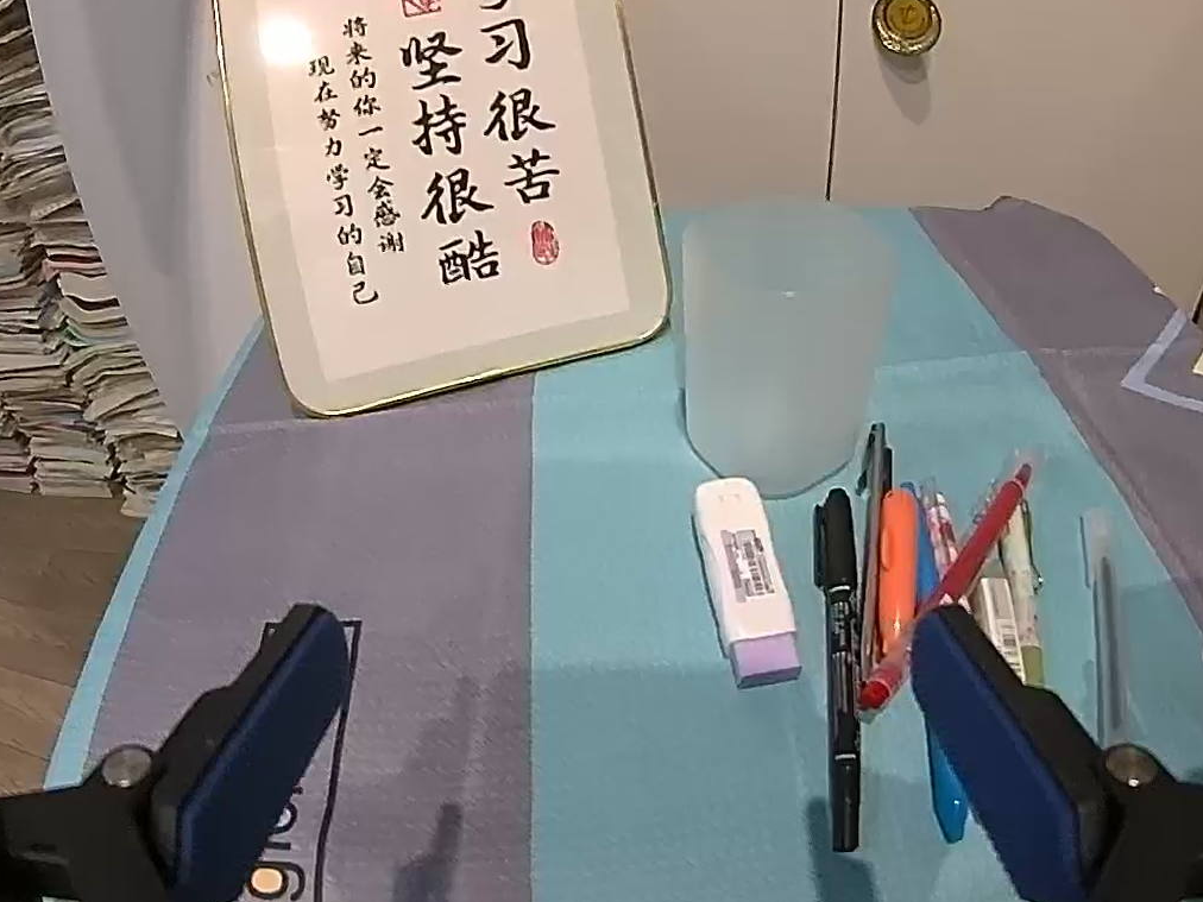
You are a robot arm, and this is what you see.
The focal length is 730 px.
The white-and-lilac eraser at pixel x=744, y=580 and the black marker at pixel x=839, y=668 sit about 0.04 metres from each other.
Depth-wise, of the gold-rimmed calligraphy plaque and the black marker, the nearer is the black marker.
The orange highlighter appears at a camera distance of 0.24 metres.
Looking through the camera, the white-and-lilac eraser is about 0.23 metres away.
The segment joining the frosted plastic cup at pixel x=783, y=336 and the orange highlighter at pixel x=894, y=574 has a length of 0.09 metres.
